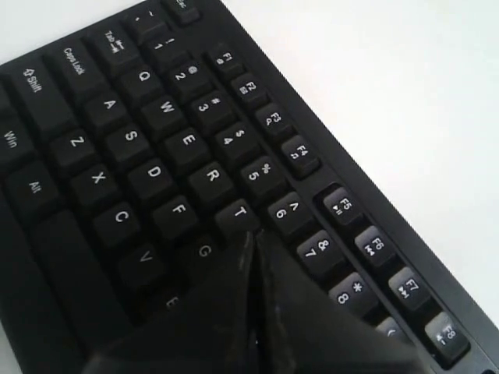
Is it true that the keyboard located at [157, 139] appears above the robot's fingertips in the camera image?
yes
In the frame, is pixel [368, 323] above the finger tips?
no
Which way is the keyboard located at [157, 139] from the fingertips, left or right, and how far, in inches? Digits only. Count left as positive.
1.5
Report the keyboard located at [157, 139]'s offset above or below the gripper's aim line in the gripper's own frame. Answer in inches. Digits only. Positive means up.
1.2
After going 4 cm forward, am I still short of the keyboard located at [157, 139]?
yes
